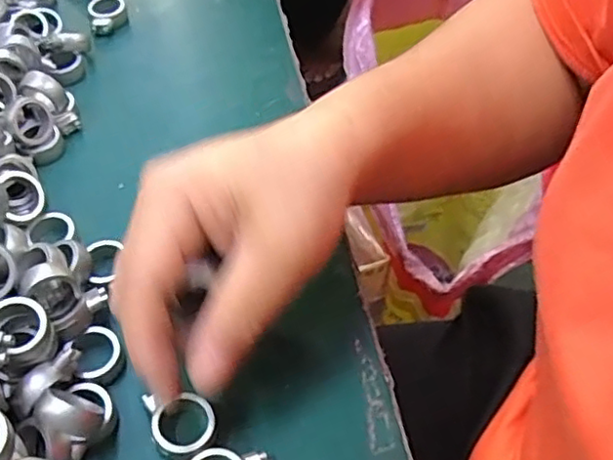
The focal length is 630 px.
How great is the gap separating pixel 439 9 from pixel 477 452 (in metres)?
0.501

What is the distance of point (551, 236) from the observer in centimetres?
24.1

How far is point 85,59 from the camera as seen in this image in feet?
1.283

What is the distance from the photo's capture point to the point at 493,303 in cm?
41.4

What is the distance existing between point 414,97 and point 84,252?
16.3 centimetres

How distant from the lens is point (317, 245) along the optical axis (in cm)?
22.7

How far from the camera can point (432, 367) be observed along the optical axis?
380 mm

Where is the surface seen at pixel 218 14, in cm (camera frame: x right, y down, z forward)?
(-6.4, -14.6, 43.7)

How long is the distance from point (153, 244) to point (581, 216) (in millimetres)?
148

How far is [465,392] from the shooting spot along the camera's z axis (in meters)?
0.365

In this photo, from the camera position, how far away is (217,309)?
217 mm

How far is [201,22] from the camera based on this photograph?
0.431 meters

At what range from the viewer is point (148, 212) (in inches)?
8.67

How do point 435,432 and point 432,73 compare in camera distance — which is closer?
point 432,73

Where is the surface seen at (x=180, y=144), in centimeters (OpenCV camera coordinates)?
(-7.6, -4.9, 36.2)

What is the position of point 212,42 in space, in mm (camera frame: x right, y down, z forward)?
(-65, -122, 417)

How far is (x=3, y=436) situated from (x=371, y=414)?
0.468 ft

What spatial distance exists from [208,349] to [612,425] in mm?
128

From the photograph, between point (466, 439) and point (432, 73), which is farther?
point (466, 439)

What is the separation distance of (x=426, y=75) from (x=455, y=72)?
0.016m
